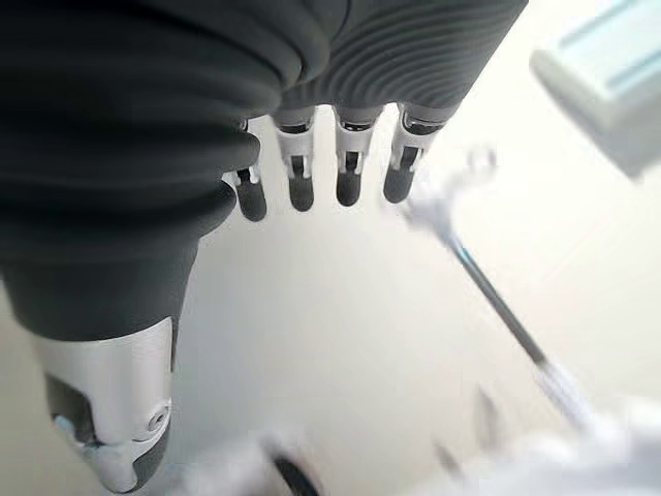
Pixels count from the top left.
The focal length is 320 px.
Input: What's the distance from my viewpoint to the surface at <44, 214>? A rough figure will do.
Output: 5 centimeters
